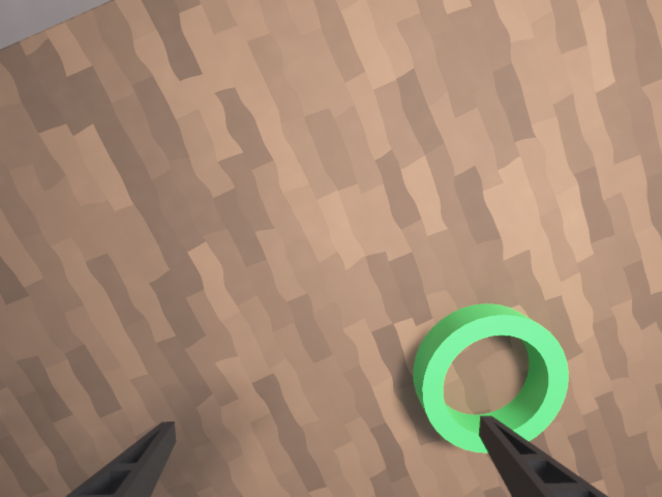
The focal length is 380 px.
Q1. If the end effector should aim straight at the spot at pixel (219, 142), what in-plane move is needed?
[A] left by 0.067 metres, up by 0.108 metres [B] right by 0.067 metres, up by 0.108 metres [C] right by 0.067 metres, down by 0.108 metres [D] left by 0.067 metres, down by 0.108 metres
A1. A

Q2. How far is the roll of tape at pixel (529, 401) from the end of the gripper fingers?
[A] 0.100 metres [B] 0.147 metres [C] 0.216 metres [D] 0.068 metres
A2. C

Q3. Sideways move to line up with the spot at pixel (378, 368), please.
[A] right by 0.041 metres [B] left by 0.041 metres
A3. A

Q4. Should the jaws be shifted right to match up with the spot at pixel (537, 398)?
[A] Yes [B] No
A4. A

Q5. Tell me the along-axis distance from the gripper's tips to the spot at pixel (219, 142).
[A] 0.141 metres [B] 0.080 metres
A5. A

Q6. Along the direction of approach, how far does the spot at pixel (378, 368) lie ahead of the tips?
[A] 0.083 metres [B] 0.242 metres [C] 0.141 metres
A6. C

